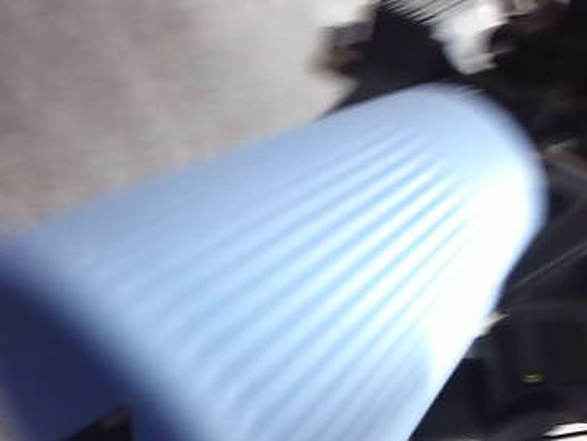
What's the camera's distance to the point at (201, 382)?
102 millimeters
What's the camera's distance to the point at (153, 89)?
421 millimeters
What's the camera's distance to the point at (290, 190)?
135 millimeters
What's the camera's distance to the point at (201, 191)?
127 millimeters
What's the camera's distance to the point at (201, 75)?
472 millimeters
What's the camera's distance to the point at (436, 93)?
194 millimeters
